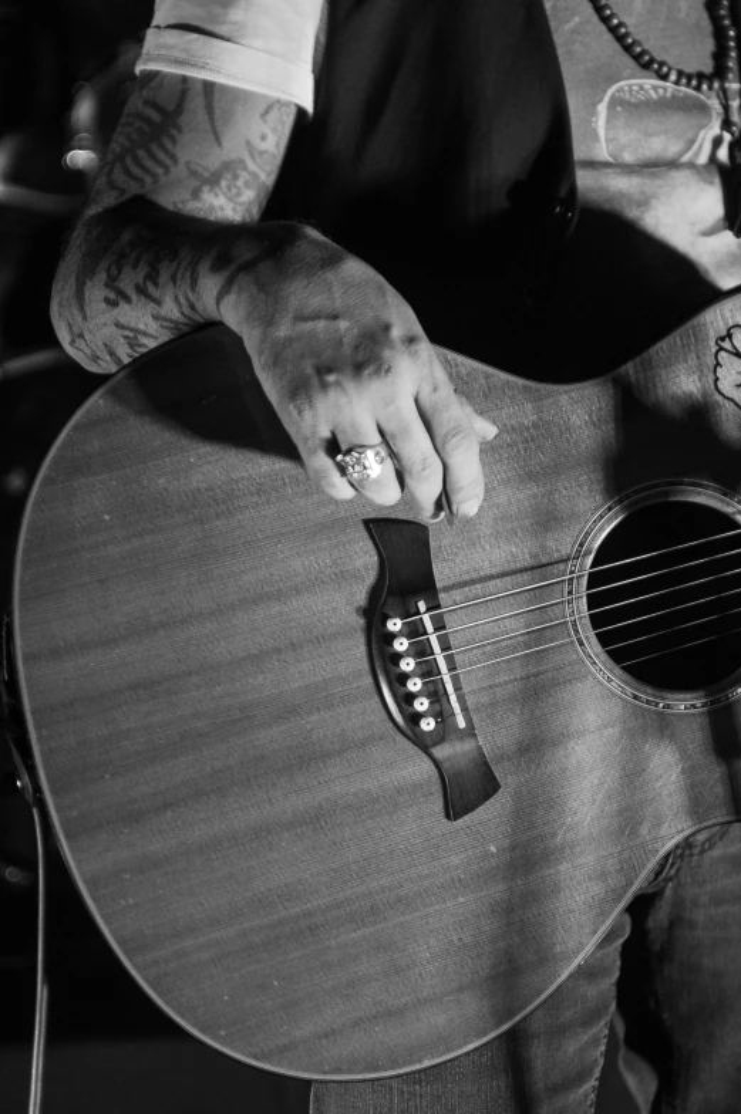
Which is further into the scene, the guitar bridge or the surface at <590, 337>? The surface at <590, 337>
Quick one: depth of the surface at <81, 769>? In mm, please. 699 millimetres
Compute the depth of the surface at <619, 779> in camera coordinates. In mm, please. 763 millimetres
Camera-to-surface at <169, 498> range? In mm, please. 712 millimetres
